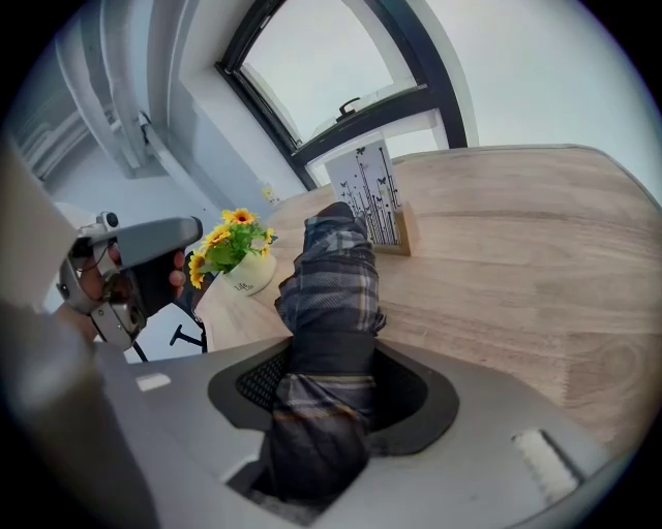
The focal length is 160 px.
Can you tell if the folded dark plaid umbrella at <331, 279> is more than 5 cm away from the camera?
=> Yes
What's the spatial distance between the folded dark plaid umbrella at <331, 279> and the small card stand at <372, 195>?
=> 13.1 cm
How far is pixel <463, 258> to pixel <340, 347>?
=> 15.9 cm
